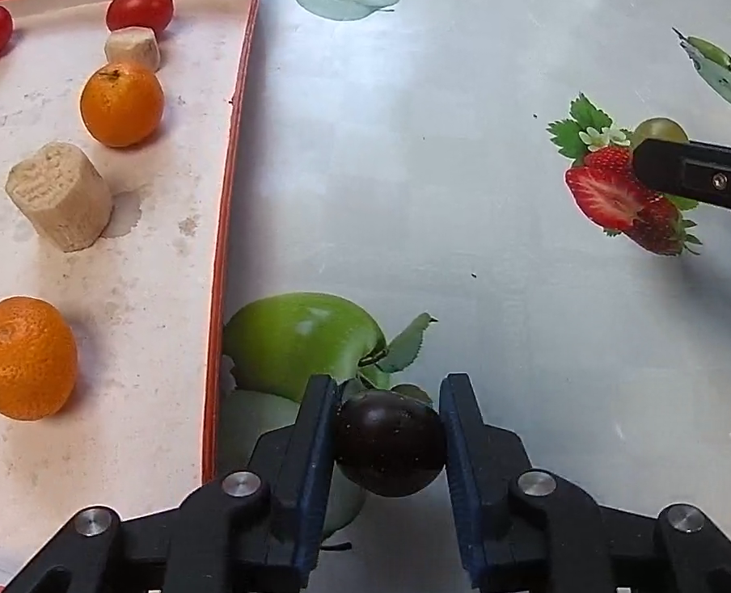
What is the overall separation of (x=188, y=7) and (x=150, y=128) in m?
0.109

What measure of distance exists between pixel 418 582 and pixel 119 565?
0.083 m

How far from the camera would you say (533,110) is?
0.693ft

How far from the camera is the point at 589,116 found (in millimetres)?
215

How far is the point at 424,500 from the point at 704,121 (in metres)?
0.260

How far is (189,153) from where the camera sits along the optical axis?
179 mm

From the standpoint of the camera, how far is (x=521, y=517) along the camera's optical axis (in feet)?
0.250

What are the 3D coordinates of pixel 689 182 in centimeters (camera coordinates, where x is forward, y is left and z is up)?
(13.9, -10.8, 3.7)

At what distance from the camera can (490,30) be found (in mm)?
242

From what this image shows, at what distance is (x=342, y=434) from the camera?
0.110m

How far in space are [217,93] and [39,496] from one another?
17.1 centimetres

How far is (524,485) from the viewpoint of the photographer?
7.9cm

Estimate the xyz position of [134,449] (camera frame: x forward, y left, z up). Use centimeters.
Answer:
(12.7, 6.6, -4.4)

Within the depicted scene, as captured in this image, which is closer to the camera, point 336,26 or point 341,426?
point 341,426

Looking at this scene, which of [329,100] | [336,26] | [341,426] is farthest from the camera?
[336,26]

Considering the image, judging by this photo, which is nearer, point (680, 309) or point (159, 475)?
point (159, 475)

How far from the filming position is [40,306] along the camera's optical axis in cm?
12.0
